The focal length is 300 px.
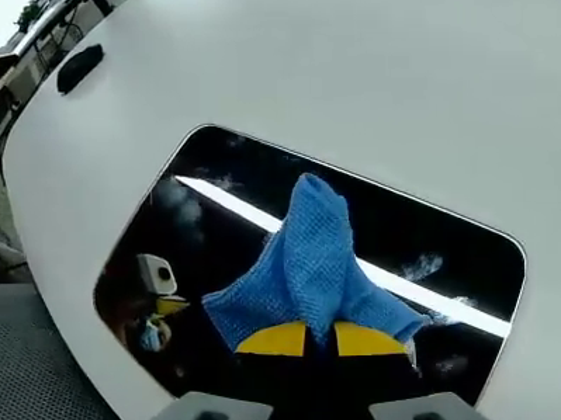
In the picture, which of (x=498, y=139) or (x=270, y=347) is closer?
(x=270, y=347)

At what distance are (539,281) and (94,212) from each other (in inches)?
12.23

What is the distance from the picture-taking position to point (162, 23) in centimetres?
34.8

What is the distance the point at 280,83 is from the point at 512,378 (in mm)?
245

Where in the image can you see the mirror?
(204, 228)

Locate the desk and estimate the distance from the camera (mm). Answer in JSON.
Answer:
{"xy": [443, 61], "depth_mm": 182}

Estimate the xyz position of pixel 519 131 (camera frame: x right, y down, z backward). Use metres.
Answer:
(0.157, -0.050, -0.142)

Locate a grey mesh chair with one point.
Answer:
[0,412]

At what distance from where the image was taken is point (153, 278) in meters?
0.167

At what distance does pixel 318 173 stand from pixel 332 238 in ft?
0.203

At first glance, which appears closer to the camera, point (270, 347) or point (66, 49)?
point (270, 347)

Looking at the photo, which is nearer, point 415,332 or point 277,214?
point 415,332

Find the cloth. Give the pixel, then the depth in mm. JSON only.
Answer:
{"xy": [310, 264], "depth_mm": 107}

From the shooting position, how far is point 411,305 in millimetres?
122

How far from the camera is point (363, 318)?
104 millimetres

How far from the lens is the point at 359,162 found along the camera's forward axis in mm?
166

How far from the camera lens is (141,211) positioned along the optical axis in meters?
0.192

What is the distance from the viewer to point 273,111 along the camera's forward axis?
7.90 inches

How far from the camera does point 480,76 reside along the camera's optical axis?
0.549ft

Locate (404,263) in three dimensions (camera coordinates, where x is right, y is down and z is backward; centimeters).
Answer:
(5.9, 2.6, -13.1)

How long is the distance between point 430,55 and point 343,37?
0.078 m
